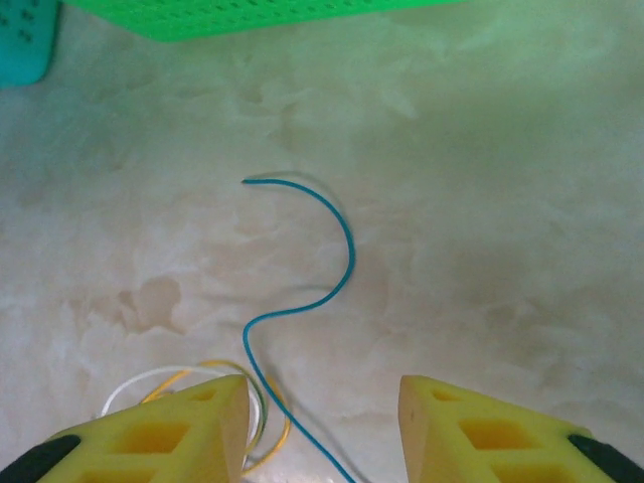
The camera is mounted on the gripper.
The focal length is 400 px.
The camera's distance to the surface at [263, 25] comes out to 0.169 m.
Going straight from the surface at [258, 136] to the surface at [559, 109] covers 0.116 m.
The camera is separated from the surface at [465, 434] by 0.068 m.
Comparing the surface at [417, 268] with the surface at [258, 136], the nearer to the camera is the surface at [417, 268].
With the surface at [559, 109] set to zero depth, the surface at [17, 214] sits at 0.104 m.
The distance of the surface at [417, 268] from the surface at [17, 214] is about 0.237 m.
